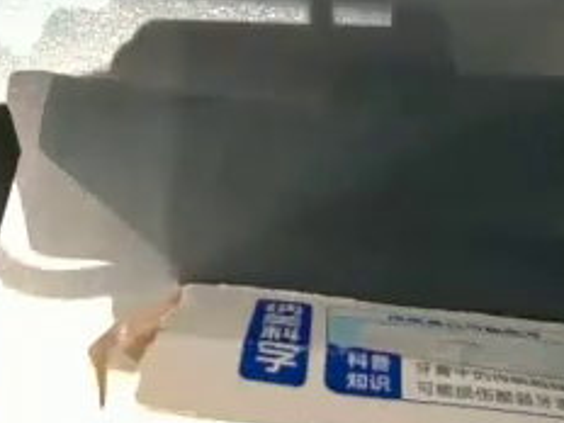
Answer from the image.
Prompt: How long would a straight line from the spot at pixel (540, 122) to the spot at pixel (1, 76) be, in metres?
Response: 0.09 metres.

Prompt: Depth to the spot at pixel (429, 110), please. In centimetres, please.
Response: 14 centimetres.

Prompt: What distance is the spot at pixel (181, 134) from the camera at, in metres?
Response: 0.14 metres.

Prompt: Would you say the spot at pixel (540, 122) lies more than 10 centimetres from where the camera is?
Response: Yes.

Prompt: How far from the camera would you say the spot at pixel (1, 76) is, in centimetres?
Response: 14 centimetres.

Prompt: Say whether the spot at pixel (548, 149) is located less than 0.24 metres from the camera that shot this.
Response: Yes.

